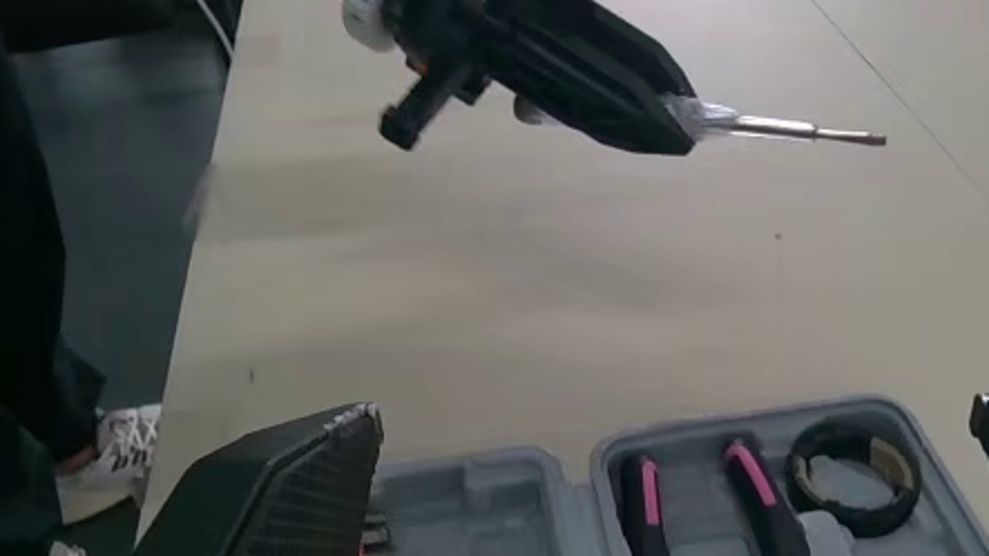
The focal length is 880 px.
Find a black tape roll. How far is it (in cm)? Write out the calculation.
Pixel: (829, 438)
Edge pixels: (791, 451), (914, 506)
Size in the image = sqrt((914 - 791)^2 + (506 - 451)^2) = 135 px
True size ≈ 4.4 cm
Depth = focal length * true size / size in the image = 880 * 4.4 / 135 = 28.7 cm
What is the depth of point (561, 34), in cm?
28.6
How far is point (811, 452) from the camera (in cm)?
30.9
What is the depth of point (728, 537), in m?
0.29
